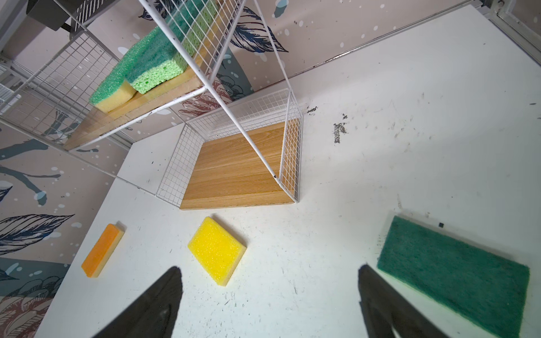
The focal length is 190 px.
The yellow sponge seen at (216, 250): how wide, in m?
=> Around 0.073 meters, I'd say.
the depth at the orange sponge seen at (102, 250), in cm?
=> Approximately 51.2 centimeters.
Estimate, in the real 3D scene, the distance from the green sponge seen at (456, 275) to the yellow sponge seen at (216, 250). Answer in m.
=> Looks like 0.333 meters.
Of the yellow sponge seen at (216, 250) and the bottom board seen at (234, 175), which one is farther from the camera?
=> The bottom board is the more distant one.
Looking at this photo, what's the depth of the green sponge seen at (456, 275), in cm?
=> Approximately 20.0 centimeters.
